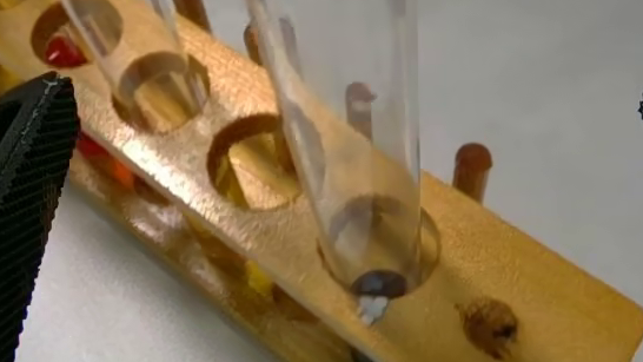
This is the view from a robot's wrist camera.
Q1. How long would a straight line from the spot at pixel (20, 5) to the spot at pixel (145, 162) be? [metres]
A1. approx. 0.060 metres

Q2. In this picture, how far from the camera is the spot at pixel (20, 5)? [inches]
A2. approx. 7.3 inches

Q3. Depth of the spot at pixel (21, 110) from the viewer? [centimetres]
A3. approx. 10.8 centimetres

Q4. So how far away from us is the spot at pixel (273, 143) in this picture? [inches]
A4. approx. 6.4 inches

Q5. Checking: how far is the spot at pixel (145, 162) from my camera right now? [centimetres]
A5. approx. 16.2 centimetres

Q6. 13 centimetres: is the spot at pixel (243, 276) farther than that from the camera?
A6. yes

